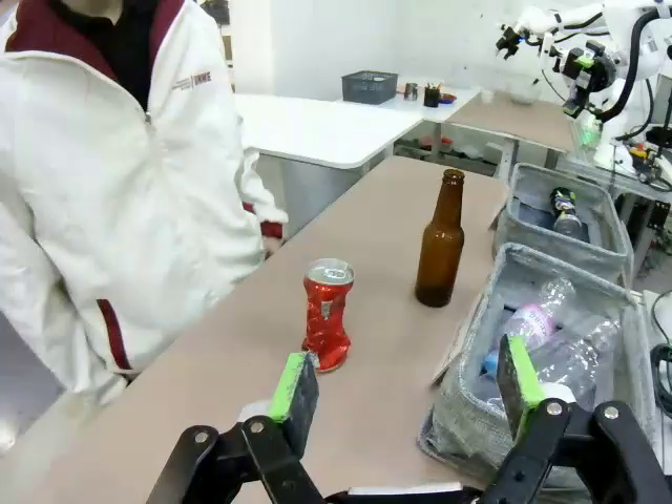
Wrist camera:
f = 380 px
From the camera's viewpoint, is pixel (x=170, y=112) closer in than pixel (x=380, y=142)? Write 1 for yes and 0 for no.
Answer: 1
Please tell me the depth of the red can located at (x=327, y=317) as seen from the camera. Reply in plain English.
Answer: 397 mm from the camera.
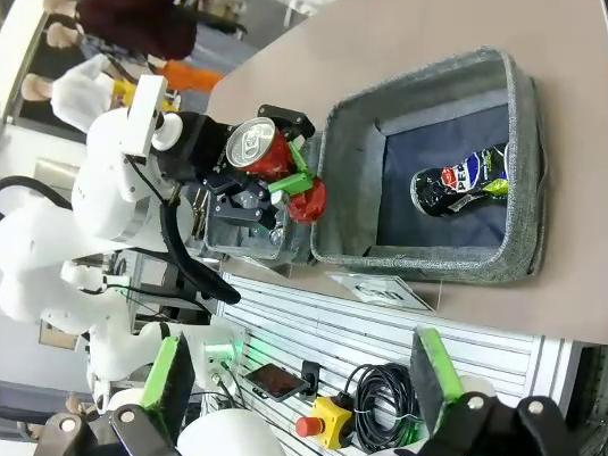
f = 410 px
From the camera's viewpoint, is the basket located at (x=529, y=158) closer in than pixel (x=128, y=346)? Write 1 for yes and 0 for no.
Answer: 1
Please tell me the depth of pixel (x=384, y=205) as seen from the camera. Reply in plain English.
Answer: 566 mm from the camera.
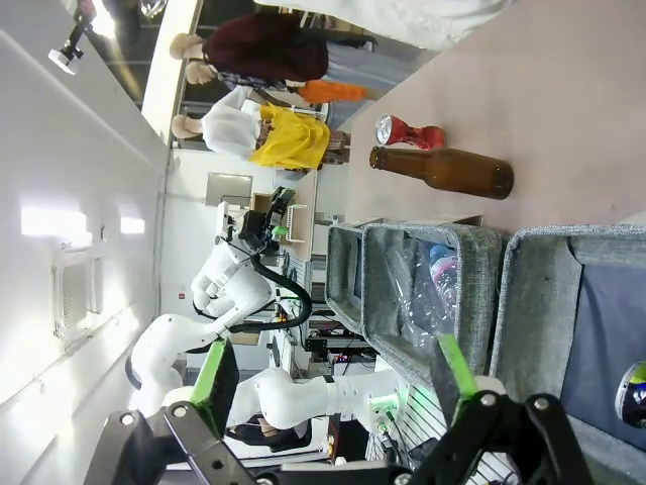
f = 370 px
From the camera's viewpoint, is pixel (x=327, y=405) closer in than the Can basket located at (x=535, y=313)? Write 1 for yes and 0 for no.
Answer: 0
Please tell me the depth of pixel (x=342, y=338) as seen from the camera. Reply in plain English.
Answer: 2573 mm from the camera.
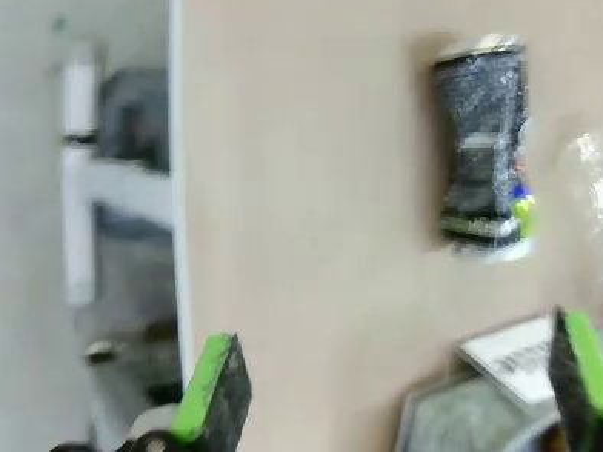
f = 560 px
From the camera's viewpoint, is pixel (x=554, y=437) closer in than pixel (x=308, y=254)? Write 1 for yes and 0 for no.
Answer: 0
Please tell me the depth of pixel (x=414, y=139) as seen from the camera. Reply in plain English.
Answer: 345 mm from the camera.
